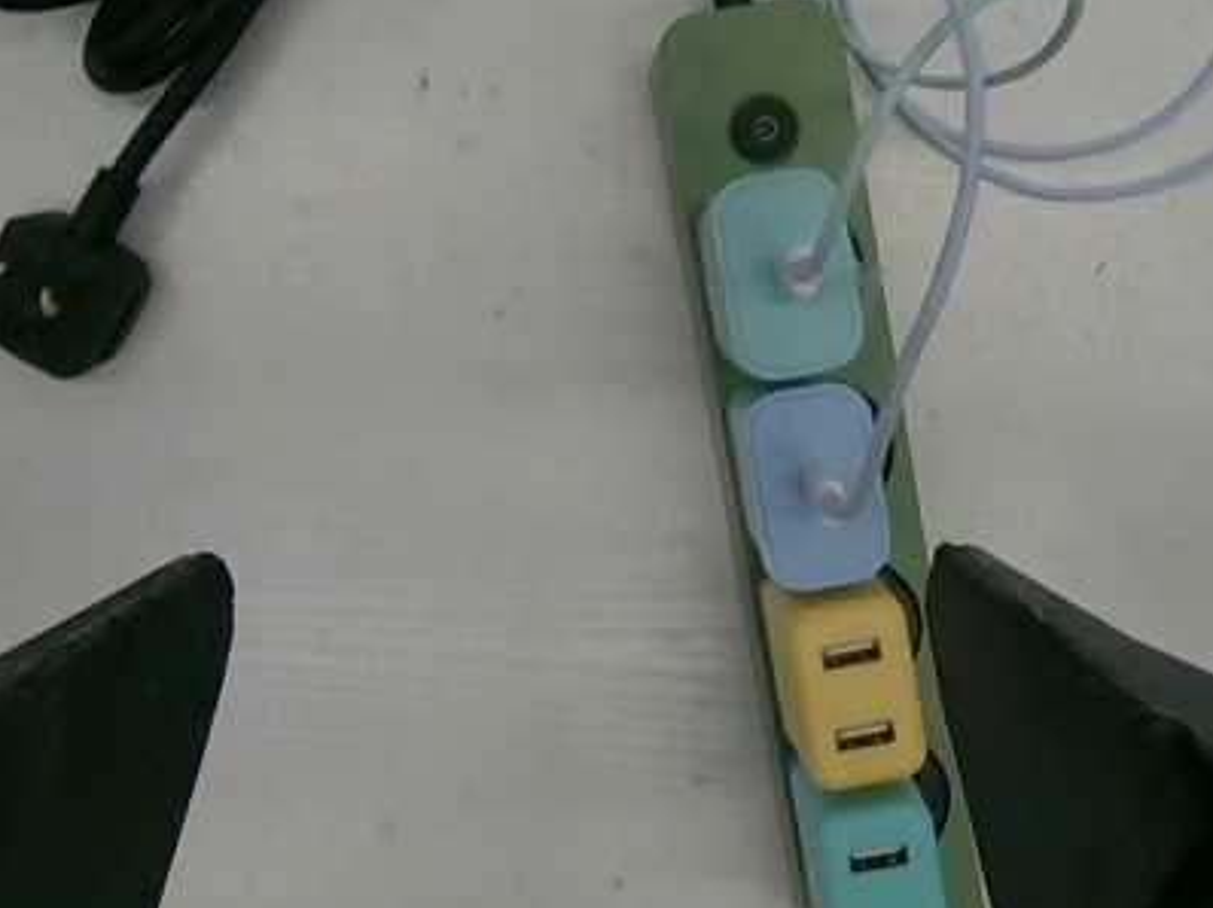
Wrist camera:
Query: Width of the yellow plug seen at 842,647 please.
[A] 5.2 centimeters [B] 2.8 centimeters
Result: B
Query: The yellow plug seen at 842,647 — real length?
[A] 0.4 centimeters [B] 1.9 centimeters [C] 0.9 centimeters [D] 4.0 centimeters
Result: D
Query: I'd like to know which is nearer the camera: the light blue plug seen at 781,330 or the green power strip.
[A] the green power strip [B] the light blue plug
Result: B
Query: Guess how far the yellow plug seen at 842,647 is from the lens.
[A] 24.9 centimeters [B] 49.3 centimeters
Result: A
